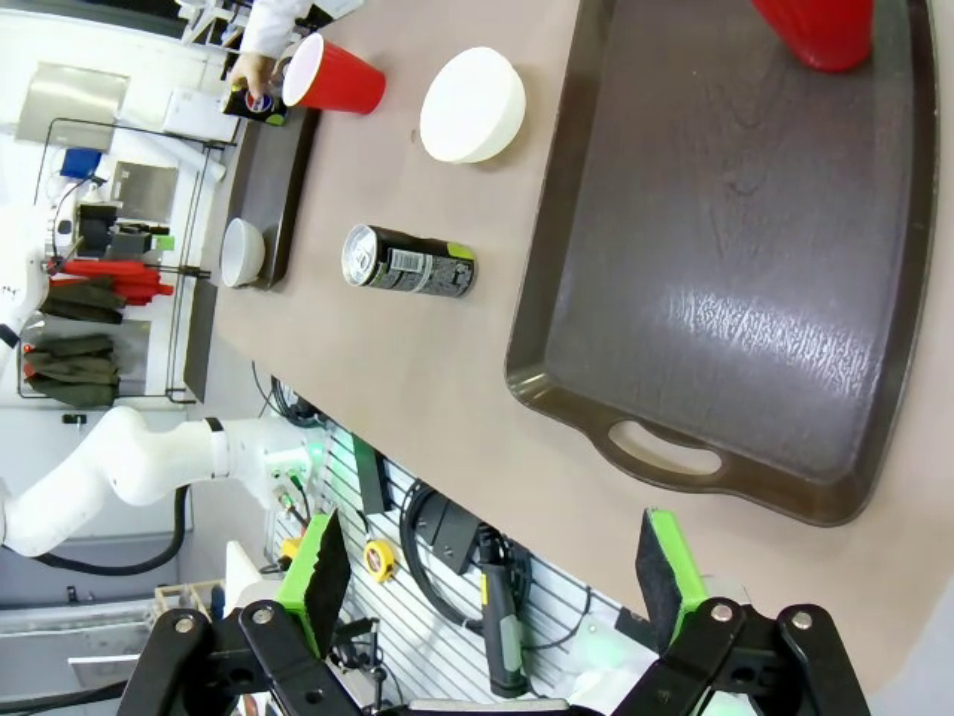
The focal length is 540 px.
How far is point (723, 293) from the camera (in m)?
0.329
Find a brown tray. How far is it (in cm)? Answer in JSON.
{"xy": [726, 269], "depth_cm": 32.8}
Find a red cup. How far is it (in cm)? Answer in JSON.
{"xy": [325, 78], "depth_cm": 56.0}
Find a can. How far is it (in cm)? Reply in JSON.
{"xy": [389, 260], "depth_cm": 42.8}
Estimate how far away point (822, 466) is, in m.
0.281
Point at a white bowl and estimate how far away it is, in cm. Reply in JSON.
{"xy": [474, 103], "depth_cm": 43.5}
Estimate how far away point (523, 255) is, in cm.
45.8
